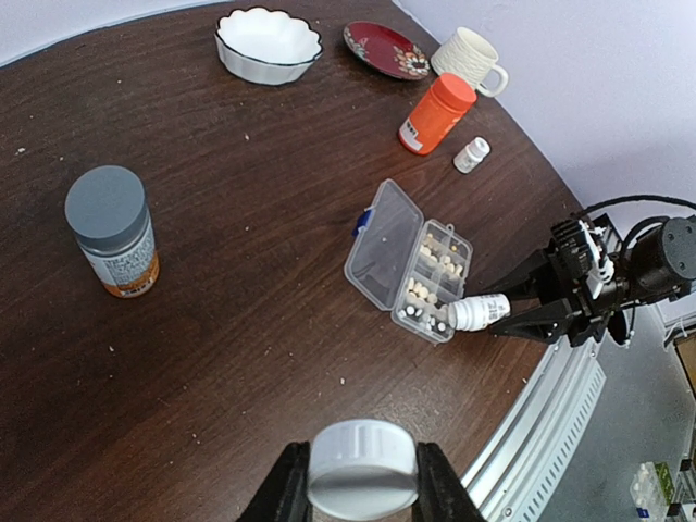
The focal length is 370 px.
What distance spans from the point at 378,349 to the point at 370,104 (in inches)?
12.95

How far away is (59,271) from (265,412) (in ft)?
0.699

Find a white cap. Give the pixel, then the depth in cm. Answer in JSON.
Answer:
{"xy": [361, 469], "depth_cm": 7.4}

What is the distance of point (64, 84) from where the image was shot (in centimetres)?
29.3

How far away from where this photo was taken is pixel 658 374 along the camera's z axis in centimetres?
54.3

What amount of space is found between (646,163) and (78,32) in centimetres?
95.9

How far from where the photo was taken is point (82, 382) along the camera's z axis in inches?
8.58

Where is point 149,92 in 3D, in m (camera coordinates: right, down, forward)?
(-0.237, -0.203, 0.336)

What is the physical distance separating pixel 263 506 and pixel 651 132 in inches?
30.23

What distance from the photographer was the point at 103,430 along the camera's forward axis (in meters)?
0.212

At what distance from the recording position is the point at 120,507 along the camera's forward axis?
19.4 centimetres

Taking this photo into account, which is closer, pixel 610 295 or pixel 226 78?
pixel 610 295

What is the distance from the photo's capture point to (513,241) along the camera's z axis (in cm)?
47.7

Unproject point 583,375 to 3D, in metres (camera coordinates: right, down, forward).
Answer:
(0.320, 0.147, 0.439)

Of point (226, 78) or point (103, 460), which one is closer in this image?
point (103, 460)

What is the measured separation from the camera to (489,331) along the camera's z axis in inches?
13.08

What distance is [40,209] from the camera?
245 millimetres

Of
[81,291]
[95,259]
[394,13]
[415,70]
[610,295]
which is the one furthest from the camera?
[394,13]
